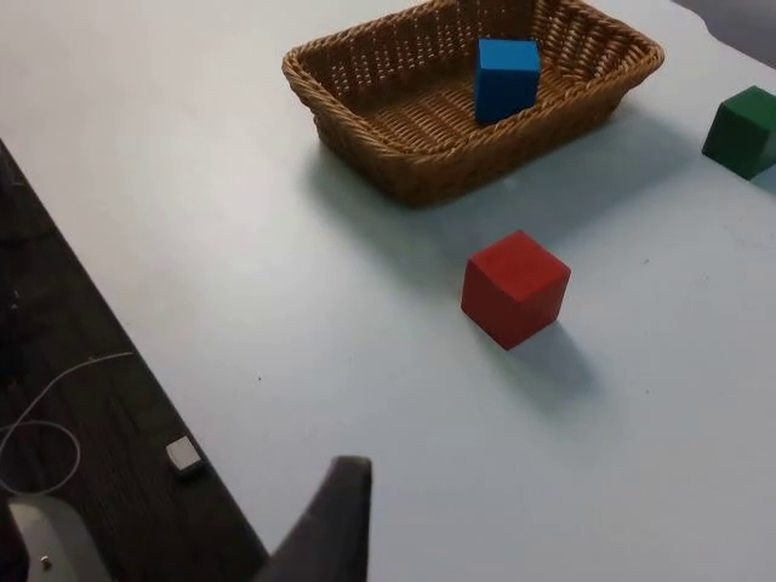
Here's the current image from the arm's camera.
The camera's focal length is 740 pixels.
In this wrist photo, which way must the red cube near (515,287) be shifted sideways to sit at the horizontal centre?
Left
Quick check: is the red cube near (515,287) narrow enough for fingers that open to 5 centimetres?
No
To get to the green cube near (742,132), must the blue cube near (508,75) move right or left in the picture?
Right
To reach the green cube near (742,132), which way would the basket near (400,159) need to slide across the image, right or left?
Right
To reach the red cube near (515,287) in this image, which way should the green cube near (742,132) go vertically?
Down
